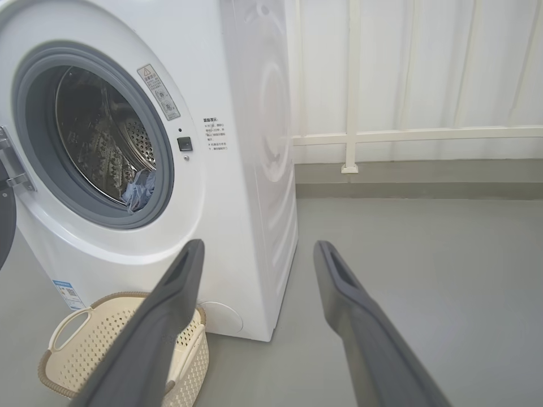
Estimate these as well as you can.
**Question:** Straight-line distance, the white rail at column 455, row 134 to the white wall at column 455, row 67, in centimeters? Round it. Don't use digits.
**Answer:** twenty-six centimetres

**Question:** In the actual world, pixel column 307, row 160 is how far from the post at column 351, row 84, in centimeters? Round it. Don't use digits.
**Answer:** forty centimetres

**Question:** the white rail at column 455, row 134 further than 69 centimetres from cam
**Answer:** yep

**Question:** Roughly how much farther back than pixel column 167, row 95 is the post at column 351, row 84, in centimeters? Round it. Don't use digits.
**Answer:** seventy-eight centimetres

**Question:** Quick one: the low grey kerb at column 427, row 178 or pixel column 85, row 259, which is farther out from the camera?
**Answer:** the low grey kerb at column 427, row 178

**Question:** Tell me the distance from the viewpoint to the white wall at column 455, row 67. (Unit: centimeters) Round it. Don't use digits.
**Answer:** one hundred fourteen centimetres

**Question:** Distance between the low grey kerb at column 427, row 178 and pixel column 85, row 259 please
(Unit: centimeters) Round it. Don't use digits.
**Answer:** one hundred twenty-six centimetres

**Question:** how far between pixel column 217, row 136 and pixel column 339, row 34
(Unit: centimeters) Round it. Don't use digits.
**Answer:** one hundred one centimetres

